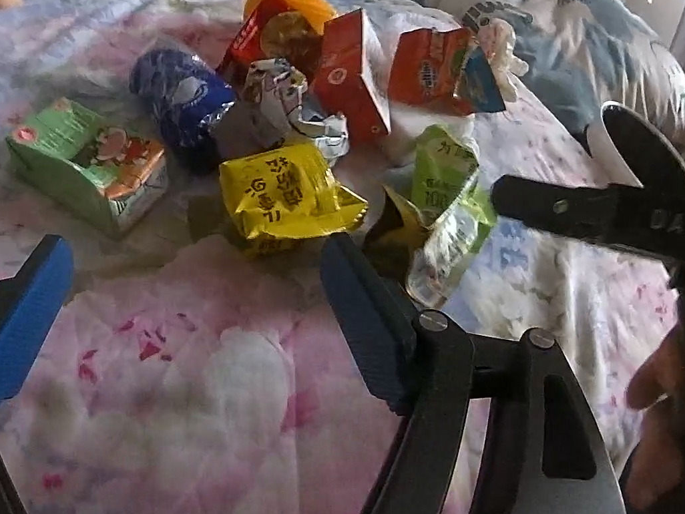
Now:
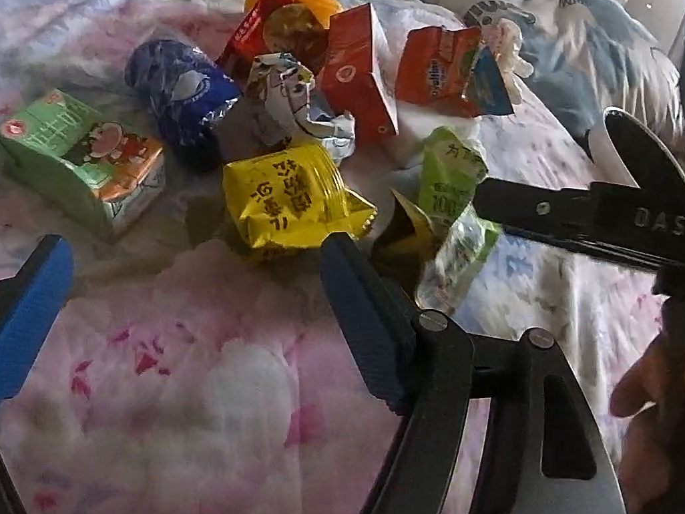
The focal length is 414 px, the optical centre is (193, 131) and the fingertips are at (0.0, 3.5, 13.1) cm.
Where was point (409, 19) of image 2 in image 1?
[402, 23]
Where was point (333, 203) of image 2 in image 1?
[324, 198]
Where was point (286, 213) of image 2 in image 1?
[279, 207]
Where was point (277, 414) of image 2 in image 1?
[274, 399]
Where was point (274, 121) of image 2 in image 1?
[269, 123]
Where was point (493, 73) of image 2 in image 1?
[484, 71]
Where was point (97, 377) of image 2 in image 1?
[103, 364]
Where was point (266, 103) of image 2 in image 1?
[261, 105]
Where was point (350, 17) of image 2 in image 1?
[344, 23]
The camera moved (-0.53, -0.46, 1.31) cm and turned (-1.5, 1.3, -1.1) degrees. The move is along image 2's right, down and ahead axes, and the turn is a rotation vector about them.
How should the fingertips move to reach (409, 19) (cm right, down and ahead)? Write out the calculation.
Same point in image 1: (402, 23)
Lens distortion: too large to triangulate
Estimated depth: about 28.0 cm
Right of the camera: about 16.7 cm
Down from the camera: about -8.7 cm
Offset = (right, down, depth) - fingertips = (16.7, -8.7, 28.0) - (0.0, 3.5, 13.1) = (16.7, -12.2, 14.9) cm
Between the fingers? no
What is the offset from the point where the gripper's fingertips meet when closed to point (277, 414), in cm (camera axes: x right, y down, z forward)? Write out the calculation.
Same point in image 1: (274, 399)
Lens distortion: too large to triangulate
Estimated depth: about 13.1 cm
Right of the camera: about 3.3 cm
Down from the camera: about 11.0 cm
Offset = (right, down, depth) - fingertips = (3.3, 11.0, 13.1) - (0.0, 3.5, 13.1) = (3.3, 7.5, 0.0) cm
Between the fingers? no
